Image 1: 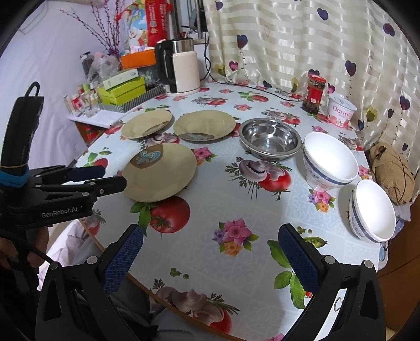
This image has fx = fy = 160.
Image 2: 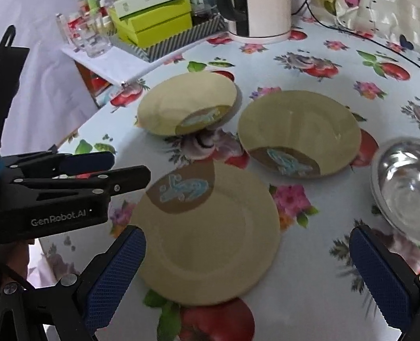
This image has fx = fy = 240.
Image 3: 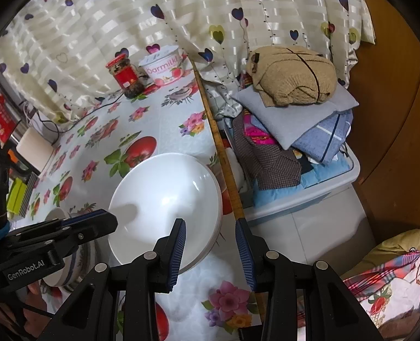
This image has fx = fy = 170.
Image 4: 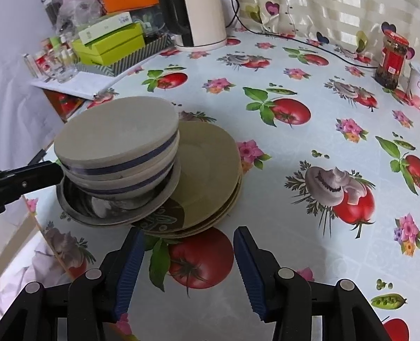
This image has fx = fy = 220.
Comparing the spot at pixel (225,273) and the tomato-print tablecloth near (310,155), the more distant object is the tomato-print tablecloth near (310,155).
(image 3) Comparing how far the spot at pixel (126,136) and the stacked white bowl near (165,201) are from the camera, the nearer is the stacked white bowl near (165,201).
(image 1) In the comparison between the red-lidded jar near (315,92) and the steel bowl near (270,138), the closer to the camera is the steel bowl.
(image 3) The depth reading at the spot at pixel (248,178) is five hundred ten millimetres.
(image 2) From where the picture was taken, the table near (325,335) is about one hundred fifty-two millimetres away.
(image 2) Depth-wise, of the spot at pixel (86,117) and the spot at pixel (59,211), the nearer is the spot at pixel (59,211).
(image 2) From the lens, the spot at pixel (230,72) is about three hundred ninety-six millimetres away.
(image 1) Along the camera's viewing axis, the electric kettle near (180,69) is four hundred eighty-two millimetres out.
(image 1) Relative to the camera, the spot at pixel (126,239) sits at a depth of eighty-two millimetres.
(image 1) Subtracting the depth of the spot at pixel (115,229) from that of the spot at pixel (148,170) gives seventy-seven millimetres.
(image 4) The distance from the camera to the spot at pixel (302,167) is two hundred forty-eight millimetres.
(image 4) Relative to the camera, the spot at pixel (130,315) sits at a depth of one hundred sixty-five millimetres.
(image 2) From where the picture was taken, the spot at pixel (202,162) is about two hundred seventy millimetres away.
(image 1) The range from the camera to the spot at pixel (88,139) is eight hundred ninety-one millimetres.
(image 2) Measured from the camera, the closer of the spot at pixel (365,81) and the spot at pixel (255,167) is the spot at pixel (255,167).
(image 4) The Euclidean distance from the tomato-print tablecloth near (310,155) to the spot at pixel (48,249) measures five hundred ninety-four millimetres.
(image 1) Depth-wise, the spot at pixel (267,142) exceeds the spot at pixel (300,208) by one hundred seven millimetres.
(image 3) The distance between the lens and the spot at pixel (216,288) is one hundred thirty millimetres.
